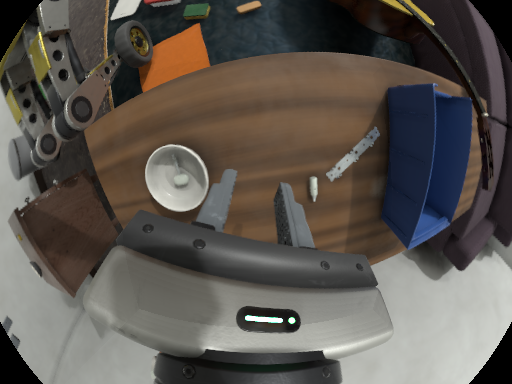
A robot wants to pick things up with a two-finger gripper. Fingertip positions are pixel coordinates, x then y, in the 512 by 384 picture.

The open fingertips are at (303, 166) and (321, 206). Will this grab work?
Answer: Yes

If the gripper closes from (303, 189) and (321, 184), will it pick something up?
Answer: Yes

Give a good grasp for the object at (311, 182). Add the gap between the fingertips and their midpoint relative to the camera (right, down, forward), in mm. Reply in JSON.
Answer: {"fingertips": [[302, 190], [323, 186]], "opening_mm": 32, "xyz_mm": [79, -5, 230]}

